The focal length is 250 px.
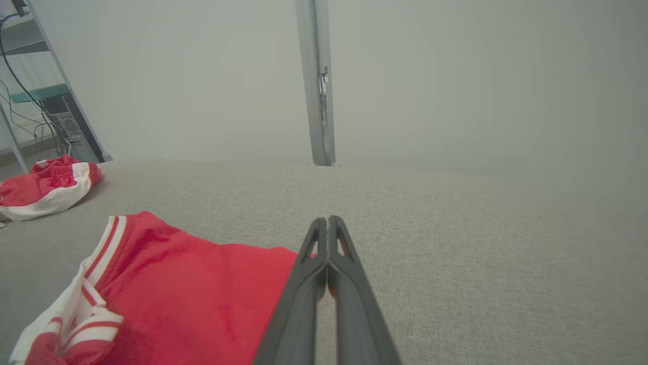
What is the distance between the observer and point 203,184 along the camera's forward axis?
0.392m

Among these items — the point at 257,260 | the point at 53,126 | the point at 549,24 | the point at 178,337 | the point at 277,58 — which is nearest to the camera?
the point at 178,337

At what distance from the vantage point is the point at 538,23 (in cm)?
44.4

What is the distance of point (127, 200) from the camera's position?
0.360 meters

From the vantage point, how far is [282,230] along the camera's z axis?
272 mm

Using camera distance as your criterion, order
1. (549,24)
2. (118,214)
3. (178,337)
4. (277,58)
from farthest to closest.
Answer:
1. (277,58)
2. (549,24)
3. (118,214)
4. (178,337)

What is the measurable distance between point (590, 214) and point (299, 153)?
63.0 centimetres

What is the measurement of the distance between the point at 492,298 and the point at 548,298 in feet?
0.149

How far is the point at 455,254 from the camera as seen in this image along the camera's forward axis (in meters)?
0.232

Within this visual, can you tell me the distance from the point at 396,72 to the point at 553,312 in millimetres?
541

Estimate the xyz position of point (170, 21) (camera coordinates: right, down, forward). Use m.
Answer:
(-0.413, -0.490, 0.649)

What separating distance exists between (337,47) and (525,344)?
2.055 feet

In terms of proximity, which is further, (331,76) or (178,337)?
(331,76)

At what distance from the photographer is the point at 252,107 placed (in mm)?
716

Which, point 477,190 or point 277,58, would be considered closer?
point 477,190

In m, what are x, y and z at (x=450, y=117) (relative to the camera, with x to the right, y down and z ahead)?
(0.296, -0.202, 0.580)

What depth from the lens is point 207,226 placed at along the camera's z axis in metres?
0.290

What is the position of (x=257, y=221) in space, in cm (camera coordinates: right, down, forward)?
(-7.8, 2.1, 29.1)

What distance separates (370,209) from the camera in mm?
299

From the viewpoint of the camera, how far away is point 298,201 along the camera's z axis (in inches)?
12.80

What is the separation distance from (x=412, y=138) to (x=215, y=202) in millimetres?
503

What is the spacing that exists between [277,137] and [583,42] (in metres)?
0.703

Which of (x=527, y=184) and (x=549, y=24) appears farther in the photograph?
(x=549, y=24)
